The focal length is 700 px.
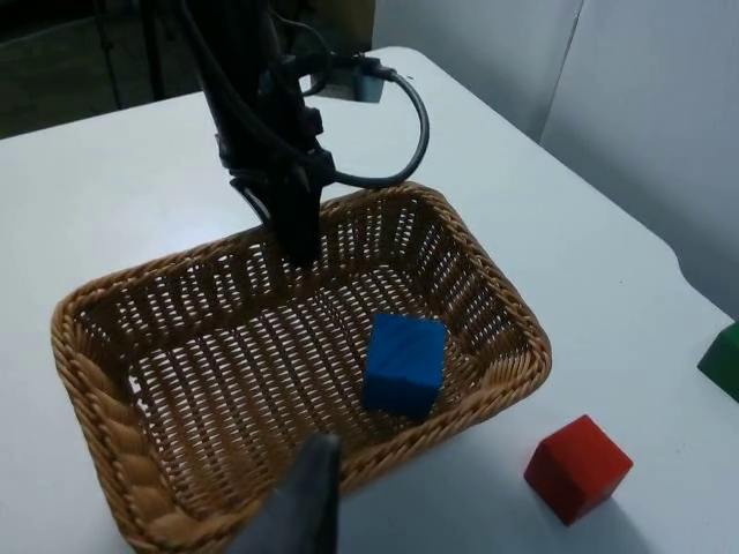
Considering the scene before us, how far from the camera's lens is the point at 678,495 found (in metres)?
0.556

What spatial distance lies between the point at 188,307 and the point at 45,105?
1.881 m

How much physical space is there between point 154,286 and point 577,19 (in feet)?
1.966

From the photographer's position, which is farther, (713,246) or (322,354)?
(713,246)

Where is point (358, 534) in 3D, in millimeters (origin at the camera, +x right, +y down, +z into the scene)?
(-7, 170, 505)

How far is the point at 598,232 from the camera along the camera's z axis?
772mm

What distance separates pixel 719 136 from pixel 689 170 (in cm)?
5.2

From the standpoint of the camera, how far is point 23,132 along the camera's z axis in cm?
202.5

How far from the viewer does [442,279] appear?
0.561m

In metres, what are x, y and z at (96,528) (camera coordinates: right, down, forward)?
(-0.187, 0.159, 0.489)

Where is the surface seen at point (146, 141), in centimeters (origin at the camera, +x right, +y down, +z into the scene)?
(-25.0, -17.6, 79.8)

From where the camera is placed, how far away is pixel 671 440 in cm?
59.1

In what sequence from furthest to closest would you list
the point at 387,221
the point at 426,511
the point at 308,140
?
the point at 387,221 → the point at 426,511 → the point at 308,140

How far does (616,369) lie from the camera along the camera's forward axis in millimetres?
637

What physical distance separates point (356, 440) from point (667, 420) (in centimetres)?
28.6

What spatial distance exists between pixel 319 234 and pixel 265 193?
0.061 meters

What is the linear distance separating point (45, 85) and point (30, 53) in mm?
214

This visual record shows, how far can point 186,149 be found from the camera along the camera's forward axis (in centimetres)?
79.5

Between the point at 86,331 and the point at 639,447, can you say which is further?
the point at 639,447

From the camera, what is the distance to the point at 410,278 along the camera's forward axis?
0.602 meters

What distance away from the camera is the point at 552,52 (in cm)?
87.6

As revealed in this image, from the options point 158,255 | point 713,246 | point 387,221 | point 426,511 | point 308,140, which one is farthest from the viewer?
point 713,246

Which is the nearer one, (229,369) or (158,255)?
(229,369)
